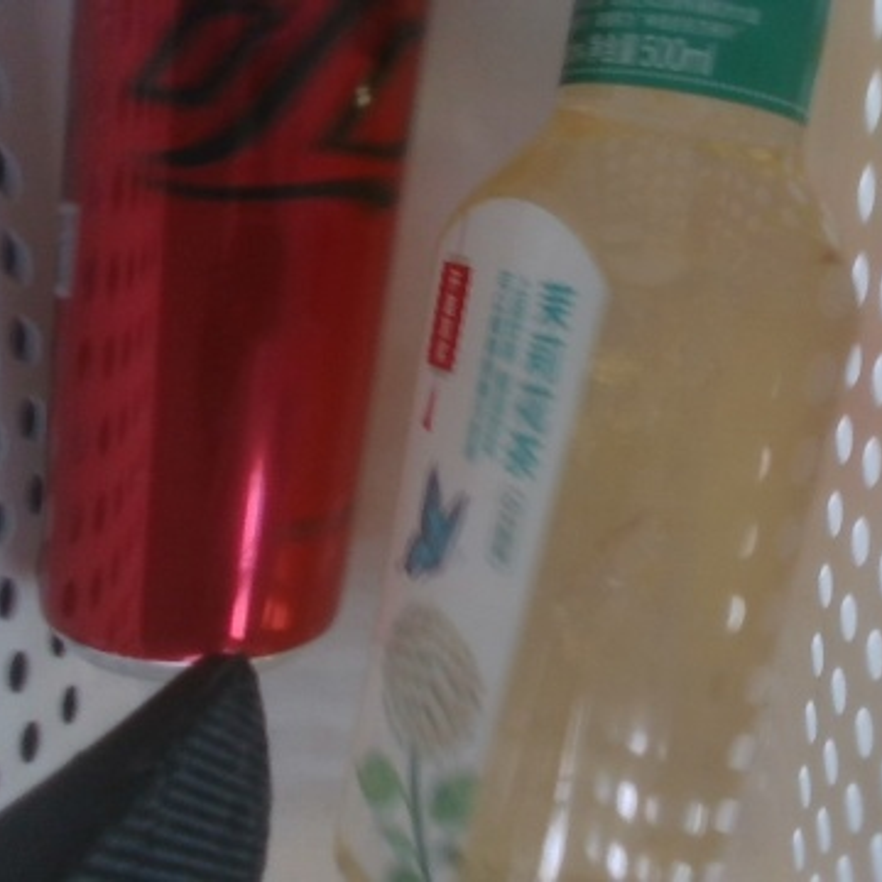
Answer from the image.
- the pale-yellow tea bottle at x=601, y=466 forward offset from the gripper tips along the approach axis (millimeters): 55
- horizontal and vertical end effector correction for the pale-yellow tea bottle at x=601, y=466 (millimeters): left 1; up 5
